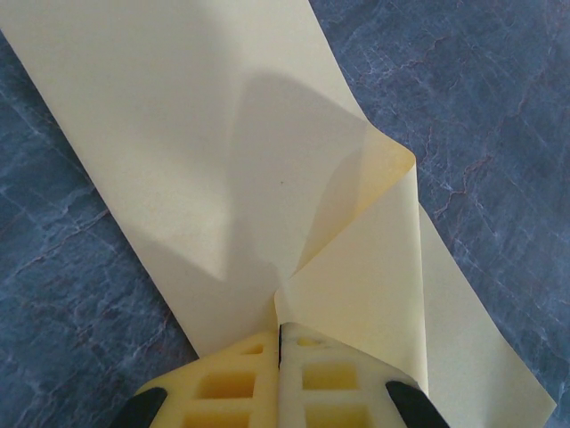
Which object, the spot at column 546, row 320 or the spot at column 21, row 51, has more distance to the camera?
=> the spot at column 546, row 320
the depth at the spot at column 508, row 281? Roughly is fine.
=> ~15 cm
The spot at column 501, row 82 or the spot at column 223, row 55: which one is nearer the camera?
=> the spot at column 223, row 55
